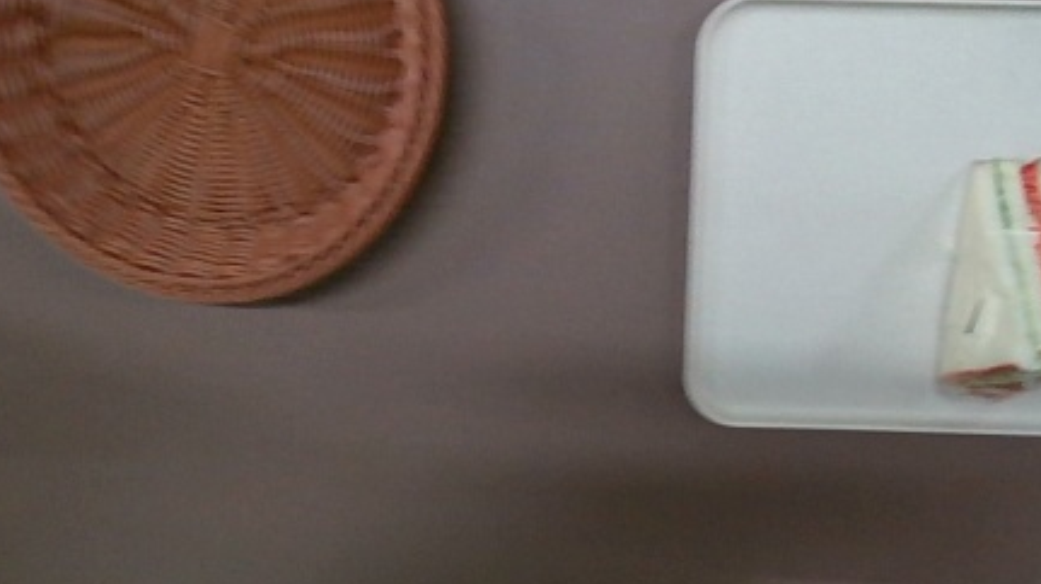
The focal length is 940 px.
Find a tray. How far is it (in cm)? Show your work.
Pixel: (819, 184)
Edges: (1011, 433), (1022, 2)
Apparent size = sqrt((1022 - 1011)^2 + (433 - 2)^2) = 431 px
Physical size ≈ 26.6 cm
Distance from the camera = focal length * physical size / apparent size = 940 * 26.6 / 431 = 58.0 cm
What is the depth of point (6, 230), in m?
0.604
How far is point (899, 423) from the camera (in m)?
0.609
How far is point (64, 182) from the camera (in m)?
0.565
